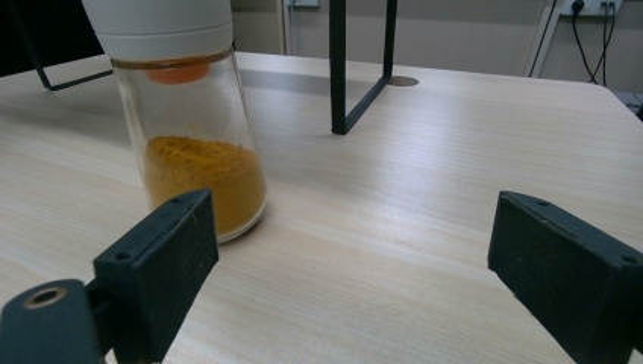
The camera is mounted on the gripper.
Input: Depth estimate for the spot at [235, 211], please.
Output: 20.6 cm
Input: what depth is the spot at [146, 203] at
Output: 25.1 cm
Input: The spot at [502, 117] — depth?
Output: 40.5 cm
Input: What depth would a depth sensor at the camera report for the spot at [404, 137]?
Output: 35.7 cm
